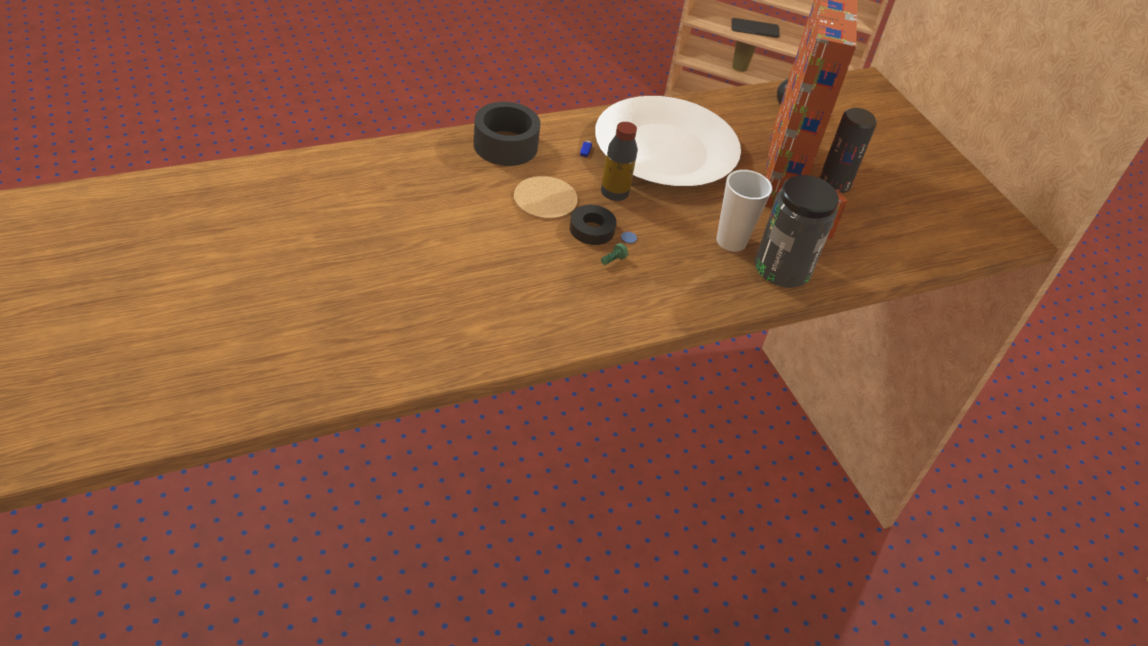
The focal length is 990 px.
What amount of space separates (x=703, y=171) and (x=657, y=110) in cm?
16.3

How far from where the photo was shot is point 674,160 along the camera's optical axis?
1603 millimetres

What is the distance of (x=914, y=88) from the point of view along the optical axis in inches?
70.66

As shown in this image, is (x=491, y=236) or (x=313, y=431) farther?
(x=491, y=236)

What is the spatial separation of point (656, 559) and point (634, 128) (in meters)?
0.975

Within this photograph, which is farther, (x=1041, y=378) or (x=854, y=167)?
(x=1041, y=378)

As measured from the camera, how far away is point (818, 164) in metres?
1.648

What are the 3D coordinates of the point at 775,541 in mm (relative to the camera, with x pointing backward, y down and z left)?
(-2104, 464, -427)

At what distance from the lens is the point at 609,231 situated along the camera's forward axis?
1443 millimetres

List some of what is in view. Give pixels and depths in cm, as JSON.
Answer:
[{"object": "jar", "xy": [796, 231], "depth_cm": 135.1}, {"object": "coaster", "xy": [545, 197], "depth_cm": 150.2}]

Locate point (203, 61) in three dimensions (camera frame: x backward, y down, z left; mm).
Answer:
(-3037, -801, 1136)

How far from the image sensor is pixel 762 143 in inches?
65.80

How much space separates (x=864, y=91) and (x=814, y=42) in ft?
1.667

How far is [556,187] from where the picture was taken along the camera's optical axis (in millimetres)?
1521

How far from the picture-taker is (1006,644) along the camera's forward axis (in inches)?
78.81

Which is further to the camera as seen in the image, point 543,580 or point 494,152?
point 543,580

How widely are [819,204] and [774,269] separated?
12.1 cm

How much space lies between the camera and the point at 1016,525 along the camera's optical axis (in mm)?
2206
